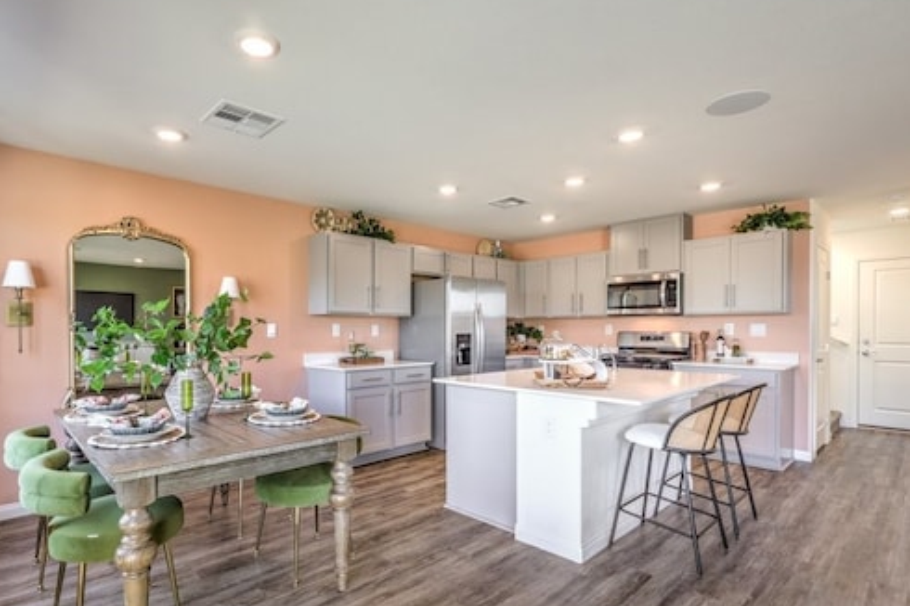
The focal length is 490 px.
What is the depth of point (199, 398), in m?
2.420
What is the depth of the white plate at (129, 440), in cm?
196.8
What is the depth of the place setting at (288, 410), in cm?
238.1
